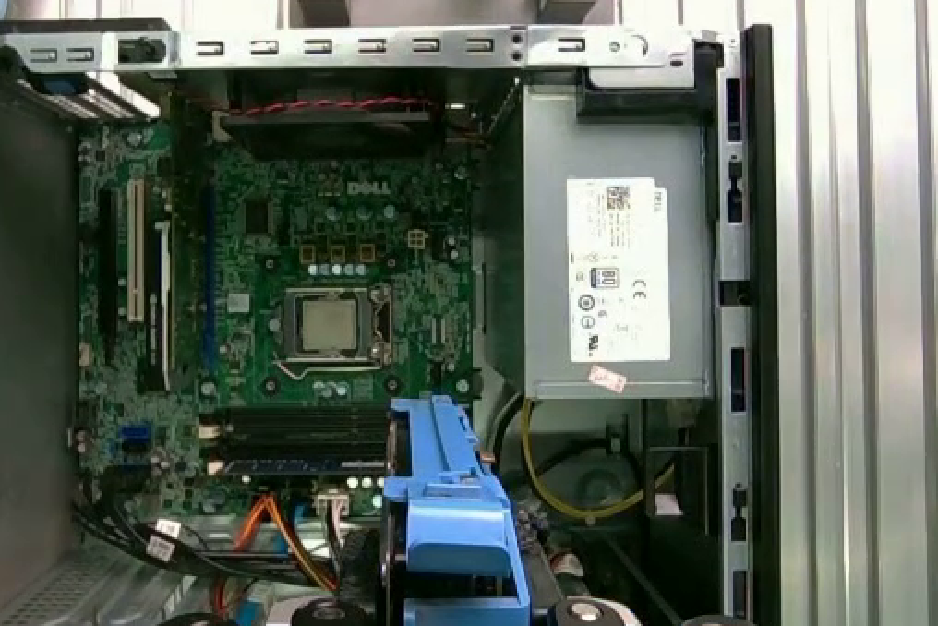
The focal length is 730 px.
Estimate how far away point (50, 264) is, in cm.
41.8
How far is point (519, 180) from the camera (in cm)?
32.2
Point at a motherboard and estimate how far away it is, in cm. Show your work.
Position in the image: (264, 301)
Endpoints: (79, 312), (471, 317)
Size in pixels = sqrt((471 - 79)^2 + (317 - 312)^2) = 392 px
Real size: about 24.2 cm
Depth = focal length * real size / size in pixels = 730 * 24.2 / 392 = 45.1 cm
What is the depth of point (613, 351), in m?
0.31
